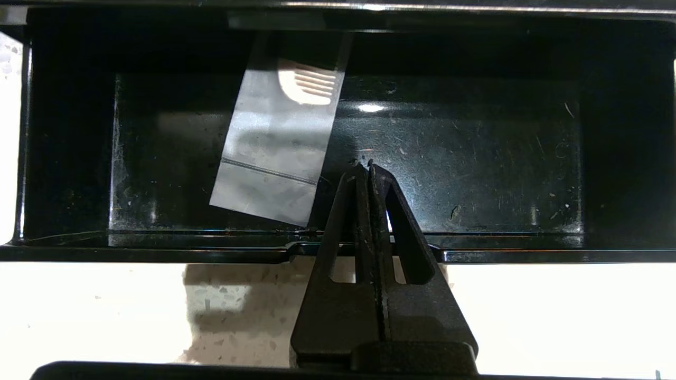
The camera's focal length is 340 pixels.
The scene depth at the white comb at (294, 86) is one hundred thirty-two millimetres.
In this image, the depth of the surface at (487, 213) is roughly one hundred thirty-seven millimetres.
Along the camera's viewing axis, the surface at (437, 85) is one hundred thirty-nine millimetres out.
The distance between the lens and the surface at (659, 286) is one hundred fifty millimetres.
The depth of the surface at (500, 335) is one hundred forty-five millimetres.
The surface at (547, 222) is at a depth of one hundred thirty-six millimetres.
The distance of the surface at (112, 218) from the white comb at (294, 86) is about eighty-five millimetres.
